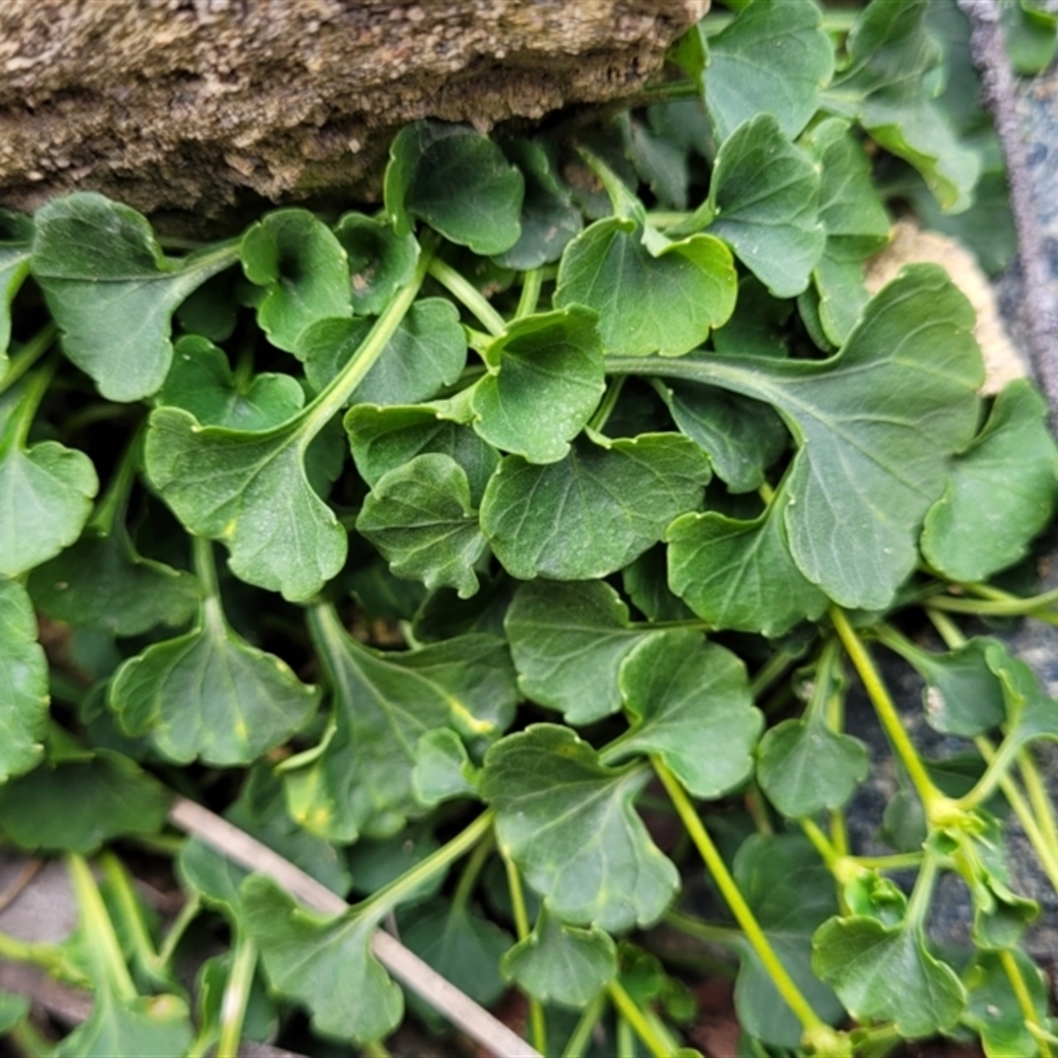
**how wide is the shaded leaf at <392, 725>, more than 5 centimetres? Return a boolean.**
false

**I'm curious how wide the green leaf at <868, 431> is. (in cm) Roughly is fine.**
Roughly 4 centimetres.

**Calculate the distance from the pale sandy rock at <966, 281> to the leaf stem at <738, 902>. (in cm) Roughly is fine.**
8 centimetres or so.

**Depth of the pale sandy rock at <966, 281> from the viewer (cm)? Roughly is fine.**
About 19 centimetres from the camera.

